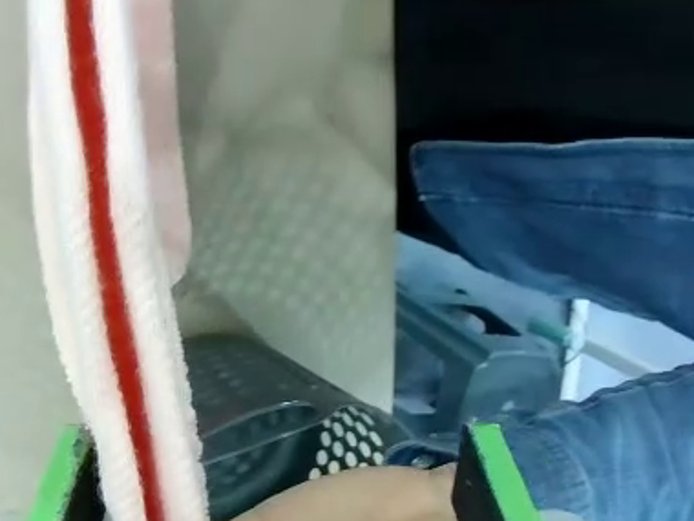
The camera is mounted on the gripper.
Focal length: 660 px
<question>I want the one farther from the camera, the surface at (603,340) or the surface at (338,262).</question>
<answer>the surface at (603,340)</answer>
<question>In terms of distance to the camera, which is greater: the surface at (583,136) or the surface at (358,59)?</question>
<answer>the surface at (358,59)</answer>
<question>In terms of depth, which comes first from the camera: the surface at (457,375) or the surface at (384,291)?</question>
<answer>the surface at (384,291)</answer>
